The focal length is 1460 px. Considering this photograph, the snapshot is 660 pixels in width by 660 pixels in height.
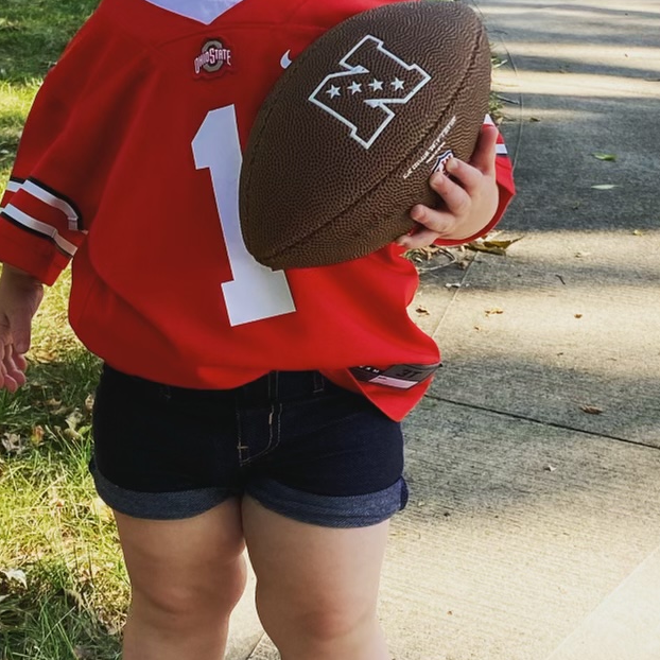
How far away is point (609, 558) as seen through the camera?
2.93 metres

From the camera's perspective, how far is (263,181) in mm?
1809

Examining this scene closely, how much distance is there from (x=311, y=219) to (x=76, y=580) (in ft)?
4.15

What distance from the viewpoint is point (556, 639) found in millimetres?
2671

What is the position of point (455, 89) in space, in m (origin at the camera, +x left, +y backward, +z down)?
(-0.16, -1.86, -0.30)

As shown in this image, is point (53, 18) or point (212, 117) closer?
point (212, 117)

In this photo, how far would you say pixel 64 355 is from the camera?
12.4ft

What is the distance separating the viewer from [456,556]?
294 centimetres

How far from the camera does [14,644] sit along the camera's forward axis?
2640 millimetres

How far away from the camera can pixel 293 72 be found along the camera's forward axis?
1804mm

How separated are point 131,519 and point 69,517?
3.52ft

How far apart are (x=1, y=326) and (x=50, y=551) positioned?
34.8 inches

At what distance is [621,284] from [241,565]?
98.9 inches

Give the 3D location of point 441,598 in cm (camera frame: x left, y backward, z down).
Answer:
(-21, -281, 51)

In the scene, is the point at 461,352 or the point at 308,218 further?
the point at 461,352

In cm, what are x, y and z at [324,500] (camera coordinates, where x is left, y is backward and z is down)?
(1, -192, 22)

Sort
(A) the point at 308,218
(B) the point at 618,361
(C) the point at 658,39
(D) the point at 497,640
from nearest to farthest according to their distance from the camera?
(A) the point at 308,218 < (D) the point at 497,640 < (B) the point at 618,361 < (C) the point at 658,39

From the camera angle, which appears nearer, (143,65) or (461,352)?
(143,65)

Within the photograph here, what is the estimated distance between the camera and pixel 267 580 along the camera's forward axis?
6.56 feet

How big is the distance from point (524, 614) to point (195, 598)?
0.87 meters

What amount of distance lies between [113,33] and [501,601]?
1.40 metres

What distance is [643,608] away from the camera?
9.03 feet

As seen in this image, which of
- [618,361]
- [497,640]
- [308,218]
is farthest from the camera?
[618,361]
